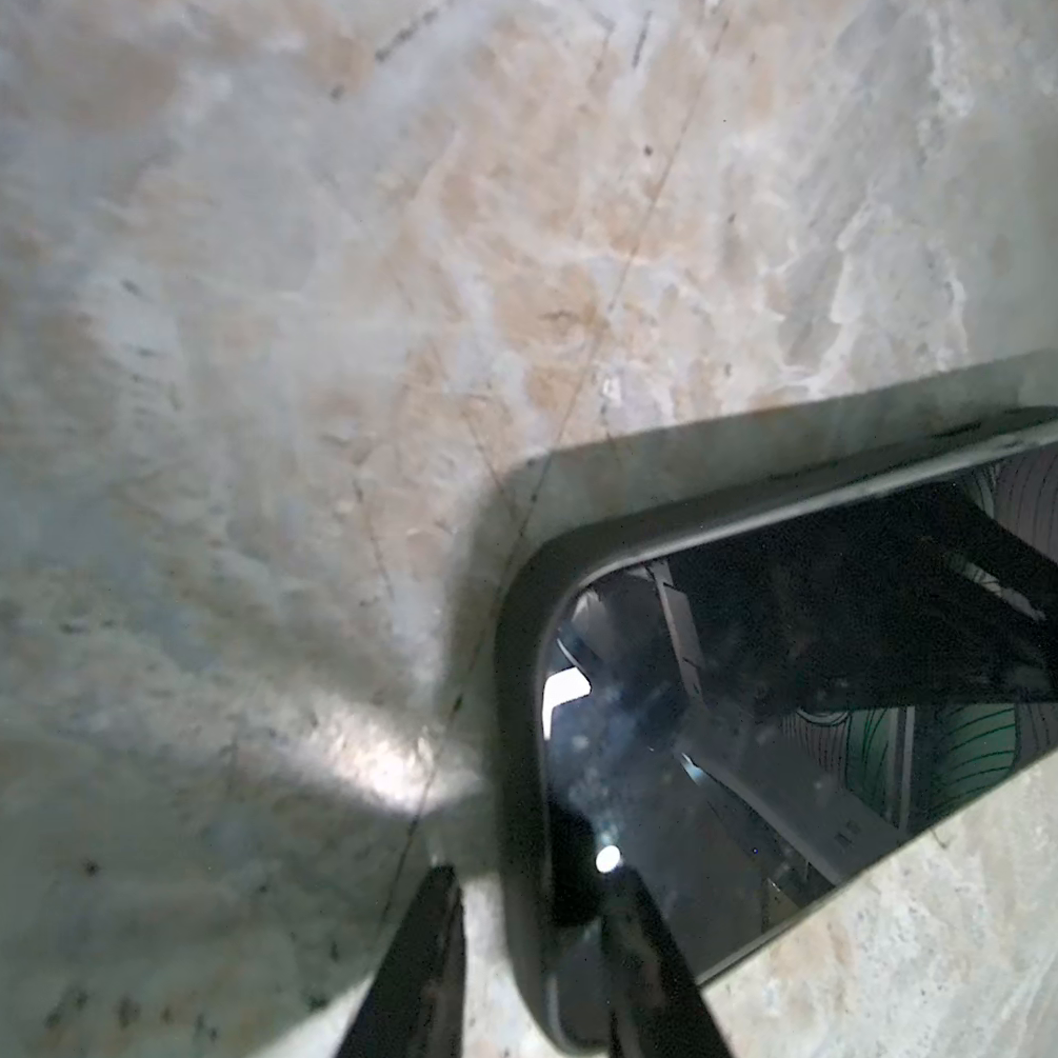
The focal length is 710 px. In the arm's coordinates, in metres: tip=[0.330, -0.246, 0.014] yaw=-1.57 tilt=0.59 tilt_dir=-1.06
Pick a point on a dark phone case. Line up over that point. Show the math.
Dark phone case: at (523, 678)
Where the gripper would land: (521, 906)
Error right in the image ~ -0.001 m
Error up in the image ~ 0.031 m
Image right, in the arm's axes = (cos(yaw), sin(yaw)) = (cos(-1.57), sin(-1.57)) = (0.001, -1.000)
Image up, in the arm's axes = (-sin(yaw), cos(yaw)) = (1.000, 0.001)
Move = error right * image right + error up * image up = -0.001 * (0.001, -1.000) + 0.031 * (1.000, 0.001) = (0.031, 0.001) m
New position = tip + move = (0.330, -0.246) + (0.031, 0.001) = (0.361, -0.245) m
Length of the move = sqrt(0.031**2 + 0.001**2) = 0.031 m
Lined up before the move (within 0.02 m)? 0.031 >= 0.02, so no
